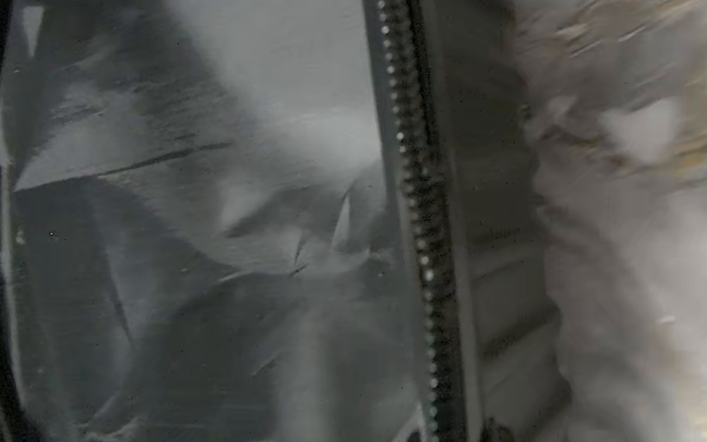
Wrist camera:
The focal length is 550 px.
[request] Find the real distance, not the image one, between point <608, 86> and point <639, 237>. A rough figure will do.
[reply] 4 centimetres
[request] Report the point-to-point distance between point <607, 90> and point <700, 430>. A rough figure will do.
[reply] 9 centimetres
[request] How far away from the viewer does point <622, 389> sit? A rough figure will do.
[reply] 16 centimetres
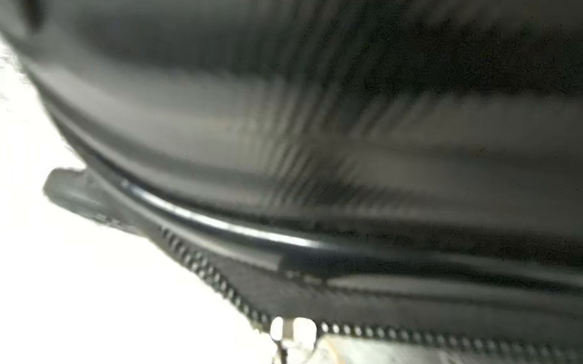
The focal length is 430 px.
[request] Find the real distance, not the image one, between point <106, 359> and point <338, 345>. A rough figure will do.
[reply] 10 centimetres
[request] Report the point-to-point distance between point <40, 277> and point <157, 331>. A rough figure will do.
[reply] 7 centimetres
[request] How far away from the viewer does point <40, 277> sit? A rough figure will do.
[reply] 20 centimetres
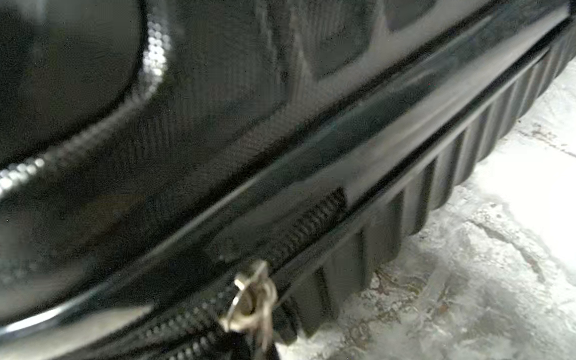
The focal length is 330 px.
[request] Find the real distance, not the image one, between point <540, 315> and point <451, 312>. A rough figure will do.
[reply] 4 centimetres
[request] Report the point-to-point distance between point <231, 84> and point <394, 14>. A rough figure will do.
[reply] 4 centimetres
[request] How far away from the viewer does point <540, 315> sit? A rough figure will do.
[reply] 16 centimetres
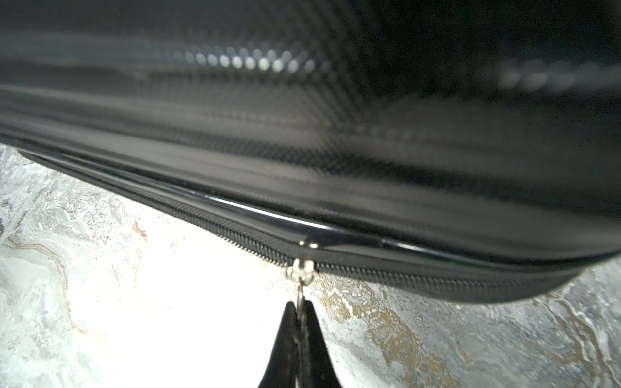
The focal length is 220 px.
[request] Find the real distance, not the image one, between point <558, 367> and point <44, 311>. A rough figure will do.
[reply] 43 centimetres
[request] Report the point-to-point distance between point <67, 182> and point <355, 347>. A rough figure will do.
[reply] 39 centimetres
[request] How far away from the viewer does point <253, 347> sit? A rough figure will do.
[reply] 17 centimetres
